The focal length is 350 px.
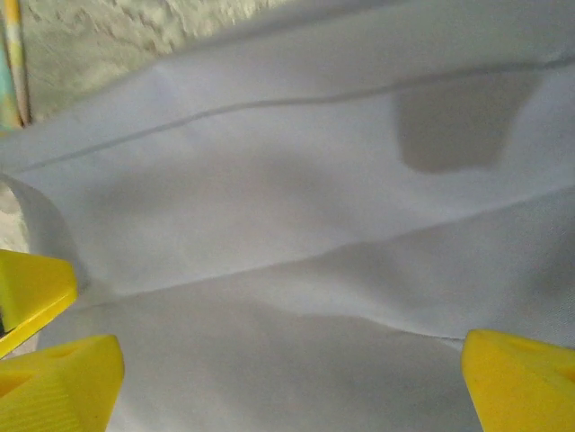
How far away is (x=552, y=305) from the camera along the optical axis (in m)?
0.120

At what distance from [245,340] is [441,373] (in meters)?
0.101

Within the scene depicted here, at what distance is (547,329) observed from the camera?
0.121 m

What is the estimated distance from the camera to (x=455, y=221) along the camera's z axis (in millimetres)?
134

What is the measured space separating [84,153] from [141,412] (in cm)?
19.7

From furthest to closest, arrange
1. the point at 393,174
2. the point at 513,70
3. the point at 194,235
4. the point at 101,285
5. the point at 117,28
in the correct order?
1. the point at 101,285
2. the point at 117,28
3. the point at 194,235
4. the point at 393,174
5. the point at 513,70

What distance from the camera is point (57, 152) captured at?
0.283 m

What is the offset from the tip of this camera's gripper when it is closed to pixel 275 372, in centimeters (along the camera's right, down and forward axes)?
(-0.8, 4.7, 9.2)

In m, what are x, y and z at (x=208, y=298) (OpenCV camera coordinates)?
(-0.047, 0.048, 0.206)

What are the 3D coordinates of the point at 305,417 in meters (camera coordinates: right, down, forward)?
(0.009, 0.102, 0.177)

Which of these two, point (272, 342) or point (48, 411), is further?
point (272, 342)

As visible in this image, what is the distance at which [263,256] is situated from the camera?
0.601 feet

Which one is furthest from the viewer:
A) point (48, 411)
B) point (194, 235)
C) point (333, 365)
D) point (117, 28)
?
point (117, 28)

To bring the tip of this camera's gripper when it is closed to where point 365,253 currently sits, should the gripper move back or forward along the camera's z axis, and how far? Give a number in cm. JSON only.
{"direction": "forward", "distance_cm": 6.1}

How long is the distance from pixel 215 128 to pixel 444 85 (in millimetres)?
117

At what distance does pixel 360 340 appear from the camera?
15.8 cm

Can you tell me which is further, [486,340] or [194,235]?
[194,235]

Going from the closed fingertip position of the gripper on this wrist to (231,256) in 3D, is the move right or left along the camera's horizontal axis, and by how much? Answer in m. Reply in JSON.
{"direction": "left", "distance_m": 0.033}

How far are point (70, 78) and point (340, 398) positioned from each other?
0.951 ft

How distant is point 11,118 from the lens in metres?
0.299

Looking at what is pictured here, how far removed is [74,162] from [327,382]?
24.7cm

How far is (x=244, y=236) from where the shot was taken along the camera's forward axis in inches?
7.43

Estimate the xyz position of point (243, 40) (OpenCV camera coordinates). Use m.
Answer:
(-0.023, -0.090, 0.179)

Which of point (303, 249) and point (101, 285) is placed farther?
point (101, 285)

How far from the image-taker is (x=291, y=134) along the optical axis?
6.64 inches

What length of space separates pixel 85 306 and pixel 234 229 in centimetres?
17.2

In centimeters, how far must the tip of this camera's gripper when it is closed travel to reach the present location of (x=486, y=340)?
4.8
